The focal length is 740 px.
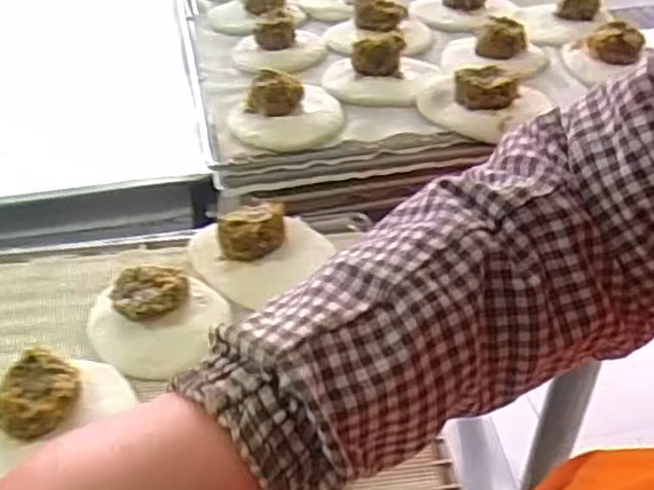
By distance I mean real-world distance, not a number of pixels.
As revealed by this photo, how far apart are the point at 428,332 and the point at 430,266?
26 millimetres

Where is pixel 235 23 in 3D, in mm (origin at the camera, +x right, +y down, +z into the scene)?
(-92, -223, 727)

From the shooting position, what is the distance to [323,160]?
541 mm

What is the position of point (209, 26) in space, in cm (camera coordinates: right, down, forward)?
(-11.9, -22.0, 72.8)

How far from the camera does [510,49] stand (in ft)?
2.085

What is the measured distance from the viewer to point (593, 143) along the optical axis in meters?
0.301

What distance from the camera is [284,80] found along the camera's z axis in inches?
21.75

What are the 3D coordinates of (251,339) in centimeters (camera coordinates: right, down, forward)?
(-2.6, 3.2, 25.2)

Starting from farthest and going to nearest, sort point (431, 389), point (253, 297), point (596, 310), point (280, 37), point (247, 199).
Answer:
point (280, 37)
point (247, 199)
point (253, 297)
point (596, 310)
point (431, 389)

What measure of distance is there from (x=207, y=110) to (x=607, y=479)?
39.4 cm

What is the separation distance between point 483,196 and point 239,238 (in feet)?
0.684

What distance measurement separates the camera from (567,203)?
11.50 inches

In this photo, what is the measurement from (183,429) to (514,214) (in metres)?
0.148

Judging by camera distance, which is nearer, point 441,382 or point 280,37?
point 441,382

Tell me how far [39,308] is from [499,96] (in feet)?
1.186

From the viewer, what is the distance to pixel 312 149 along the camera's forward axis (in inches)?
21.33

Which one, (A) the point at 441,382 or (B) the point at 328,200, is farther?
(B) the point at 328,200

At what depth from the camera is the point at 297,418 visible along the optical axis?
24.4 centimetres

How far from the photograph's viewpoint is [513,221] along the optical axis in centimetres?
29.0

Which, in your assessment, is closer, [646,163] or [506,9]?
[646,163]

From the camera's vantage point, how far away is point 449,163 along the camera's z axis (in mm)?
553

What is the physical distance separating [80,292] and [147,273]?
2.23 inches

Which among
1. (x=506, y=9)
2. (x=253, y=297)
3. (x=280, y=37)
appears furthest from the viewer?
(x=506, y=9)
